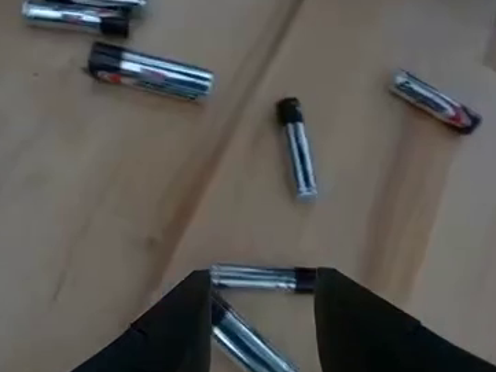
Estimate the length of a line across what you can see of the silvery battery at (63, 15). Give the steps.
True size ≈ 4.2 cm
Edges: (23, 10), (127, 25)
Apparent size = √((127 - 23)² + (25 - 10)²) = 105 px
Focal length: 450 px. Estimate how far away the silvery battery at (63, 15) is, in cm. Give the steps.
Distance = focal length × true size / apparent size = 450 × 4.2 / 105 = 18.0 cm
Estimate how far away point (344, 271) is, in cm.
17.9
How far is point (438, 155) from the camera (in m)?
0.201
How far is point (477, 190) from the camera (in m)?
0.200
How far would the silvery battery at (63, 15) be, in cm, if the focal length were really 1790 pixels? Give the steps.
Distance = focal length × true size / apparent size = 1790 × 4.2 / 105 = 71.6 cm
